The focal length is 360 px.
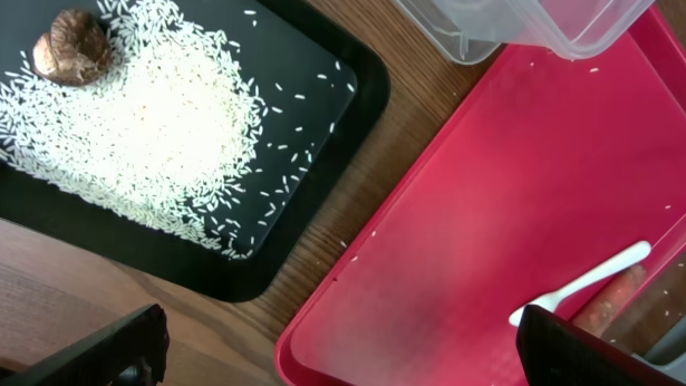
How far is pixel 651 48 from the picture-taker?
0.280 meters

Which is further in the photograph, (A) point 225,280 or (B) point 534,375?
(A) point 225,280

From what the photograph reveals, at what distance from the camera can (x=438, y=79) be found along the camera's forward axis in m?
0.261

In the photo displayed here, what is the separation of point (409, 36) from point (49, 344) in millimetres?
348

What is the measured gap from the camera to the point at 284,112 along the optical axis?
0.245 m

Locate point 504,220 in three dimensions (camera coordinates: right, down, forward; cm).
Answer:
(14.2, 2.4, 31.6)

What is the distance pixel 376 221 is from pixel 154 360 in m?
0.209

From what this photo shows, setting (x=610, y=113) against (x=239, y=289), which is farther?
(x=610, y=113)

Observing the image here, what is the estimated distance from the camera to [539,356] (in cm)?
8.5

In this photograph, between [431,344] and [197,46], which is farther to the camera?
[431,344]

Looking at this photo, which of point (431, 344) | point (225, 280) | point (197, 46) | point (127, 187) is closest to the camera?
point (197, 46)

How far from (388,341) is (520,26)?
28.0 centimetres

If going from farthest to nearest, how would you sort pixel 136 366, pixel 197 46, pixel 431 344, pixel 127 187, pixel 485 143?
pixel 431 344, pixel 485 143, pixel 127 187, pixel 197 46, pixel 136 366

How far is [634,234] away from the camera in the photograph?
355 mm

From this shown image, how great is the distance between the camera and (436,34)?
239 mm

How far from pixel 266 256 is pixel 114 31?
0.170 metres

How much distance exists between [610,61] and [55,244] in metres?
0.433

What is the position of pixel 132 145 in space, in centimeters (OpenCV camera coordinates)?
(-13.5, -3.0, 23.1)

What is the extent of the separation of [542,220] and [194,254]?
0.296 meters

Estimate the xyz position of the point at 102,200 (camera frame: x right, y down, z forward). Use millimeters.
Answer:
(-160, 5, 240)

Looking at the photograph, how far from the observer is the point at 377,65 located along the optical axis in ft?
0.726

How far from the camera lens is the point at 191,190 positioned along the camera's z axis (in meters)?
0.250

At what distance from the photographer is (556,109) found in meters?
0.287
